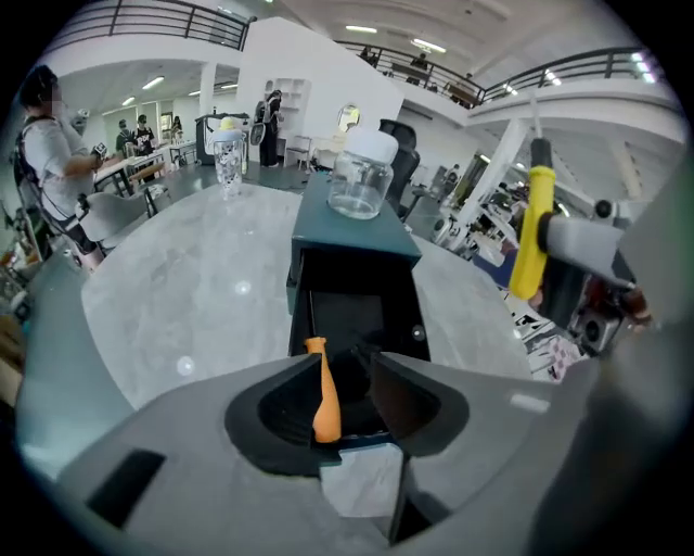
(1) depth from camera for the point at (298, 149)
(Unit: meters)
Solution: The point at (298, 149) sits about 2.852 meters away.
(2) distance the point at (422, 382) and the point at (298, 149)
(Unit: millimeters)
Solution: About 3981 millimeters apart.
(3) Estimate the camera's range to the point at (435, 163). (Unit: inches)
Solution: Roughly 151.5 inches.
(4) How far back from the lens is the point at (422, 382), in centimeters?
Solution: I'd estimate 6.4 centimeters.
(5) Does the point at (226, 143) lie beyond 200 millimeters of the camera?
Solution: Yes.
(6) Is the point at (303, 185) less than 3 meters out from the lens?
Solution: Yes.
